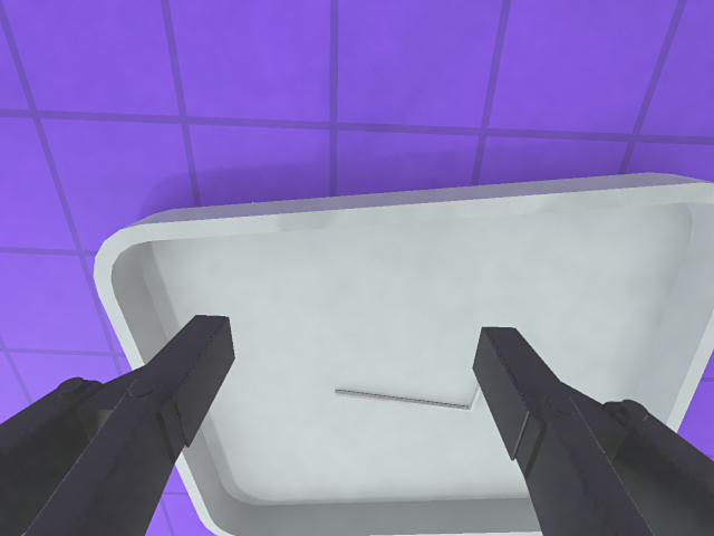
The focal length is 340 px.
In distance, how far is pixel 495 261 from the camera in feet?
0.500

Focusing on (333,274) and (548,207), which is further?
(333,274)

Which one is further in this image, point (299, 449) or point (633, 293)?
point (299, 449)

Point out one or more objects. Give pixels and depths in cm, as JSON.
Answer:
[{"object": "hex key", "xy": [413, 401], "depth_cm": 18.5}, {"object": "tray", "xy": [412, 338], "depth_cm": 17.1}]

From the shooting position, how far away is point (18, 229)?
0.154m

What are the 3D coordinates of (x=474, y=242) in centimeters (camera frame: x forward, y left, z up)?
(14.9, -5.2, 1.1)

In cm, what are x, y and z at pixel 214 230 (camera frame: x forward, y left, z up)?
(12.8, 5.4, 1.4)

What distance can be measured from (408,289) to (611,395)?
13.1 cm

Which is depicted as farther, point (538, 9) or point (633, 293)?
point (633, 293)

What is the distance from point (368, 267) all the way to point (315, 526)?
18.0 cm

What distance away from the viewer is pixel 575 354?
0.173 m

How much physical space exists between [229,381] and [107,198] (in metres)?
0.107

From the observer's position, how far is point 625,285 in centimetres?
15.6

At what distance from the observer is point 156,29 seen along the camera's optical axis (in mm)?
121

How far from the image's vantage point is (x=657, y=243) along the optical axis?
14.7 centimetres

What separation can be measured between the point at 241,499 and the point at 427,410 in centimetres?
14.6

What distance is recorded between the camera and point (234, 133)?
13.5 centimetres

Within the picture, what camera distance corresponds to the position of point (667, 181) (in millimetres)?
122
